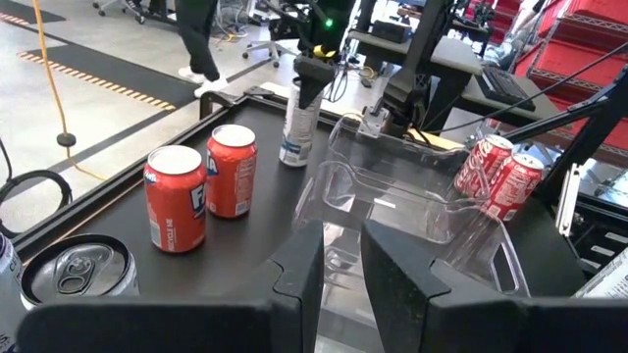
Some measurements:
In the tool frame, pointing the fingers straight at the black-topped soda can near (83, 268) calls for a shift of 15.2 cm to the left and 6.0 cm down.
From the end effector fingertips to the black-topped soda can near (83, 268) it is 17.6 cm.
